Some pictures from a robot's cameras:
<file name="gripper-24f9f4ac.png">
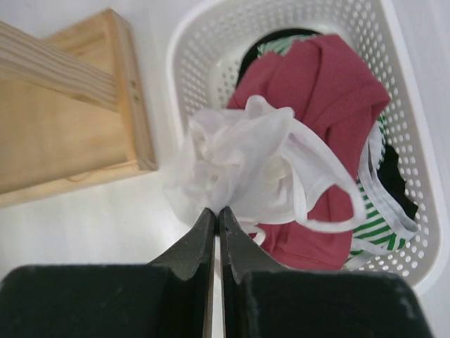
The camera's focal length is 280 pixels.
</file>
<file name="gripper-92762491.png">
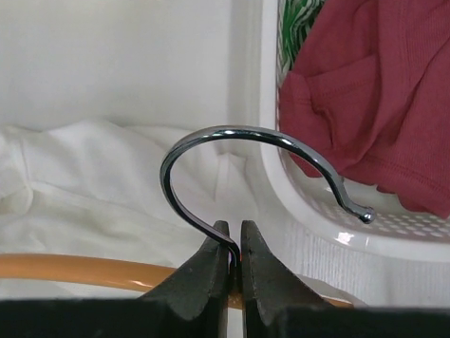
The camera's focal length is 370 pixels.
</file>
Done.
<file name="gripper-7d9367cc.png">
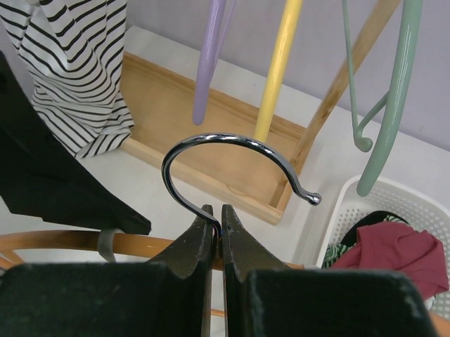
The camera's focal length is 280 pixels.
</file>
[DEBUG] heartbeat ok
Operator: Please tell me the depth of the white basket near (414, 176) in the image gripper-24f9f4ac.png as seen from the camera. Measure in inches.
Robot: Around 11 inches
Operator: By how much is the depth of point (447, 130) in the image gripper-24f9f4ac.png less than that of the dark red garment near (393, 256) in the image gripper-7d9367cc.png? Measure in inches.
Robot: 6 inches
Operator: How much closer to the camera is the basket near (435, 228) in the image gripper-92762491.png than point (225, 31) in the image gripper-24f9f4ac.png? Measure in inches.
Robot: 4 inches
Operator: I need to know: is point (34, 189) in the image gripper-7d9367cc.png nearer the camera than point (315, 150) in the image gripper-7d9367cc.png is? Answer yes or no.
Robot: Yes
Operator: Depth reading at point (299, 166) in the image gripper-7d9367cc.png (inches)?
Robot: Around 23 inches
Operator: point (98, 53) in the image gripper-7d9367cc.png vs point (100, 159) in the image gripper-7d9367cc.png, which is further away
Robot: Point (100, 159) in the image gripper-7d9367cc.png
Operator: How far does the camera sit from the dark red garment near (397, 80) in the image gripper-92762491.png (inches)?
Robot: Around 10 inches
